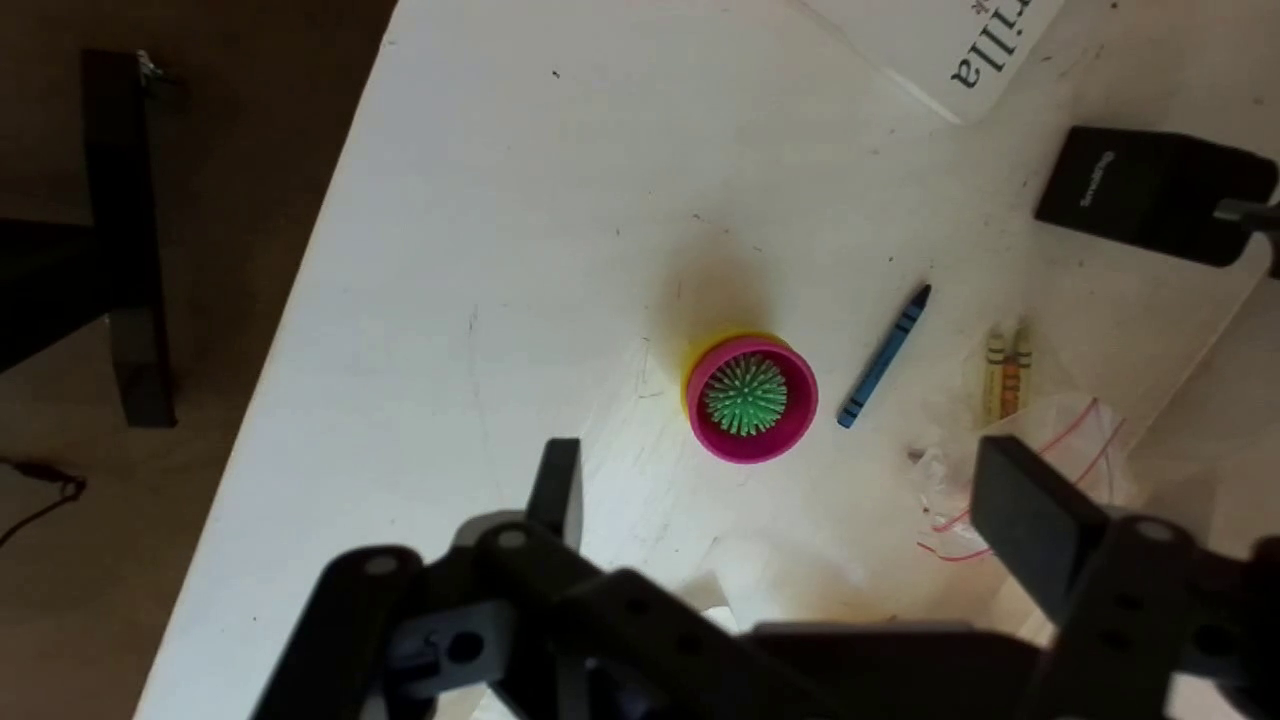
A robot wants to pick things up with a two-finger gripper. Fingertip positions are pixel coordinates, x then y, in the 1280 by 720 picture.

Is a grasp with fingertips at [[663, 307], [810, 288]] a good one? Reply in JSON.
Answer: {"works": false, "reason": "slips"}

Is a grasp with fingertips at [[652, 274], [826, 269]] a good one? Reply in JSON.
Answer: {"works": false, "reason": "misses"}

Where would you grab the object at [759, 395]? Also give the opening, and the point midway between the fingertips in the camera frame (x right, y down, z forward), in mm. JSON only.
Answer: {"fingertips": [[668, 427], [805, 329]], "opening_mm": 81, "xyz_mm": [44, 7, 355]}

